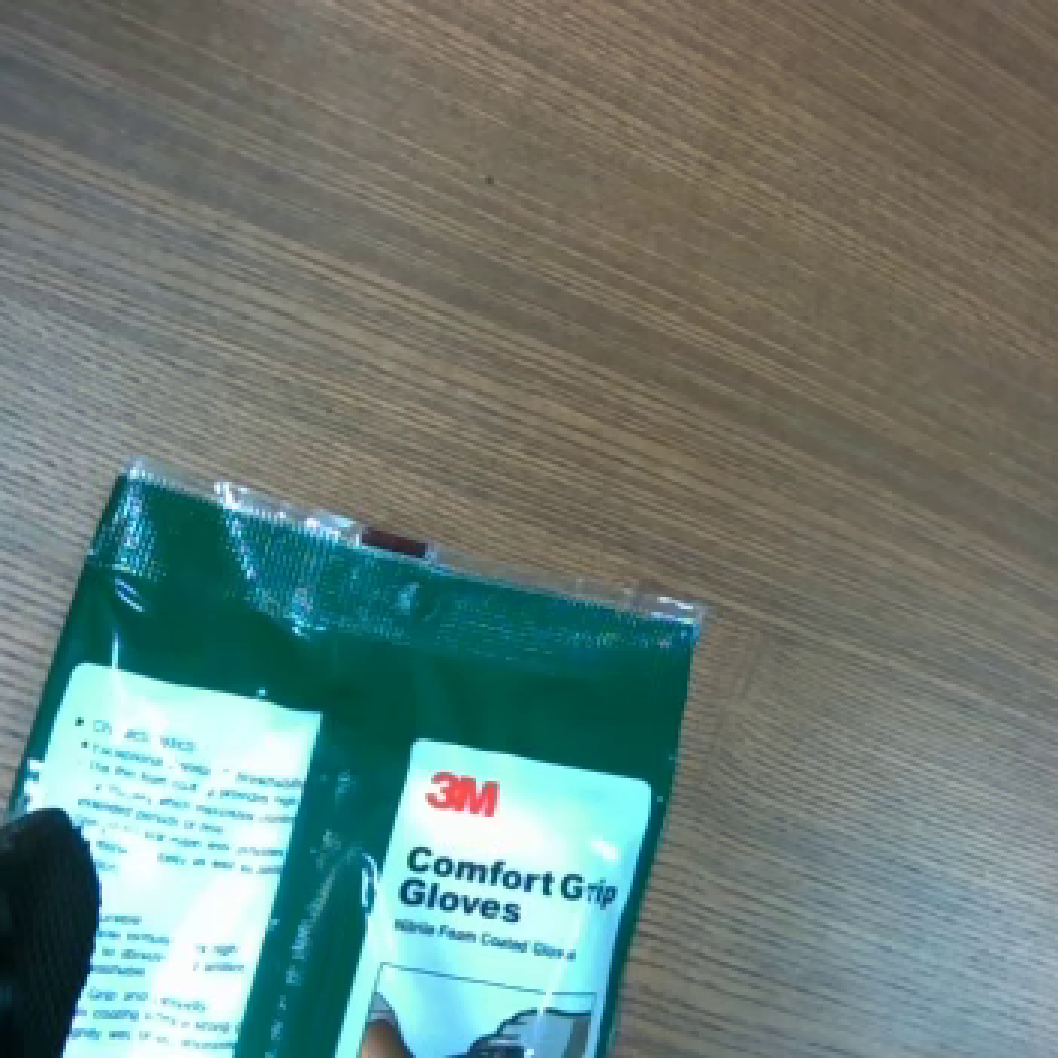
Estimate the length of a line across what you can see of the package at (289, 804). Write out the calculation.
True span ~ 13.7 cm
Endpoints: (29, 741), (644, 890)
Span in the image = sqrt((644 - 29)**2 + (890 - 741)**2) = 633 px
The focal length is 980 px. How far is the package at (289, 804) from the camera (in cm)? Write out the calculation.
Depth = focal length * true span / span in the image = 980 * 13.7 / 633 = 21.2 cm
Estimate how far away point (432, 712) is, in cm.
21.8
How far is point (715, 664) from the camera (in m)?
0.251
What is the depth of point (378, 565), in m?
0.224
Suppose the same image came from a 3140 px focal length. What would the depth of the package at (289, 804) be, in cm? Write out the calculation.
Depth = focal length * true span / span in the image = 3140 * 13.7 / 633 = 68.0 cm
